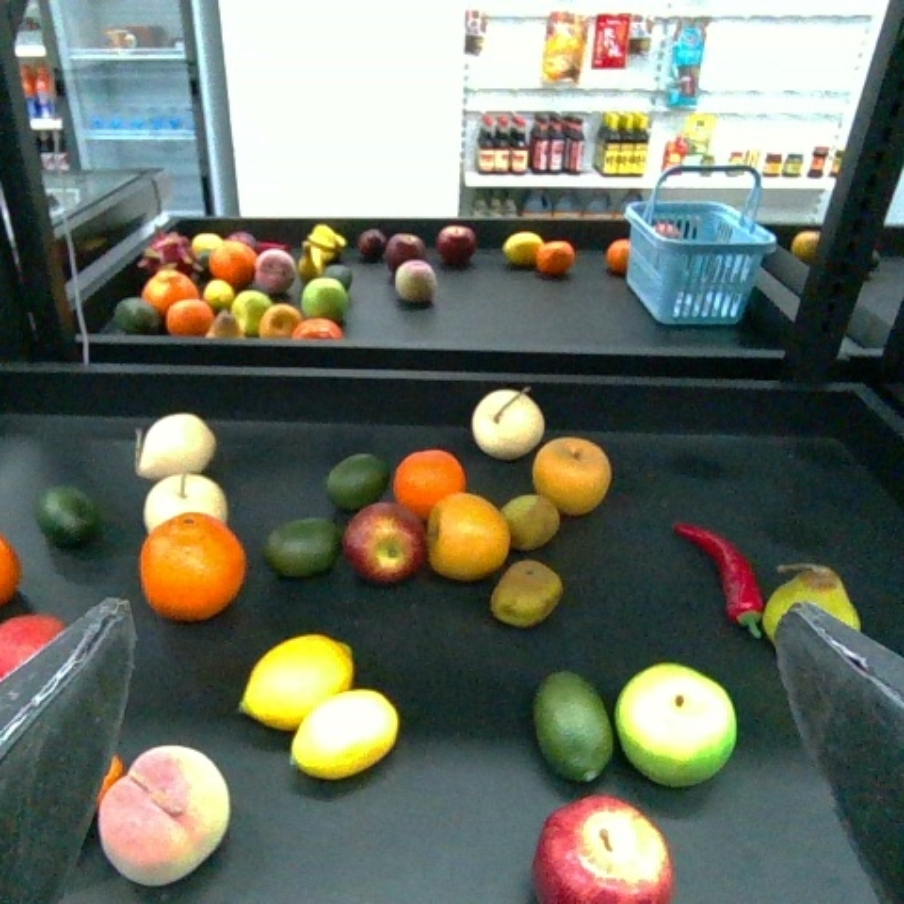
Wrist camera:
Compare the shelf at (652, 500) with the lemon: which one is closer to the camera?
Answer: lemon
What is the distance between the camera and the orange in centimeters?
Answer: 66.2
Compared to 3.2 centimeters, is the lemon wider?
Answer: Yes.
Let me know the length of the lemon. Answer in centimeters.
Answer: 9.3
